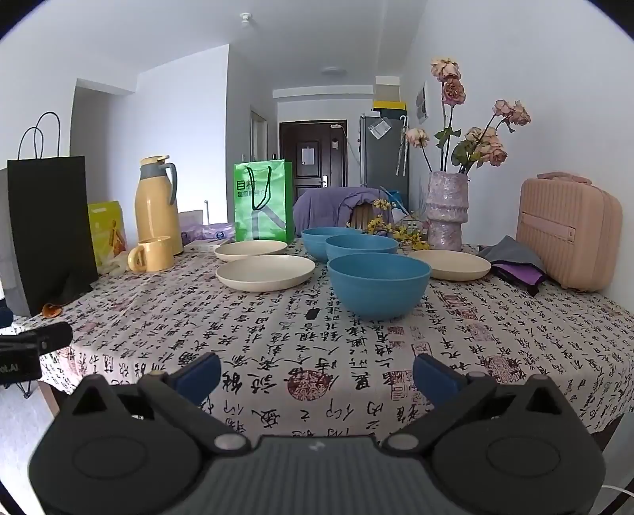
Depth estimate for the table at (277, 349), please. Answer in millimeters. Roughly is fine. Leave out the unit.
332

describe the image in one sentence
A robot gripper's view of a home dining table with a patterned cloth, holding bowls, plates, a jug, a mug, bags, a vase of flowers and a small case.

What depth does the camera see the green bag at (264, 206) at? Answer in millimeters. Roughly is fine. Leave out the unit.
871

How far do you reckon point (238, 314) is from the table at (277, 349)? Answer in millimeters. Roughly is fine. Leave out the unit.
121

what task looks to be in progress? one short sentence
The gripper is empty and facing the bowls and plates, possibly about to pick up or arrange tableware.

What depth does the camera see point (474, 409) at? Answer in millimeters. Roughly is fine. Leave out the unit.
66

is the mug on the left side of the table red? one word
Yellow

